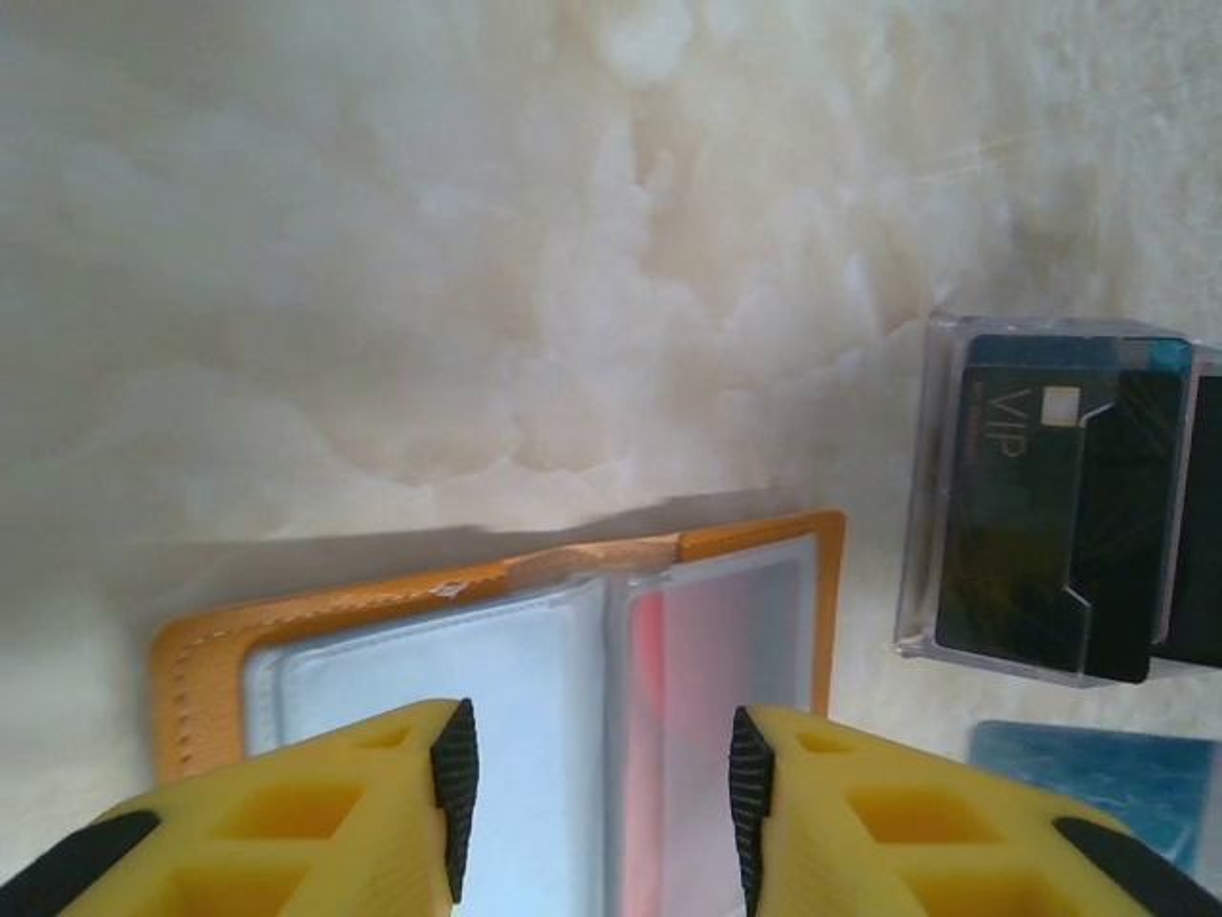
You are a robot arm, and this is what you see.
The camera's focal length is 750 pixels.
**Give the depth of the dark card marked VIP relative to the camera.**
Around 21.2 cm.

**Looking at this picture, how long is the dark card marked VIP?**
Estimated 8.5 cm.

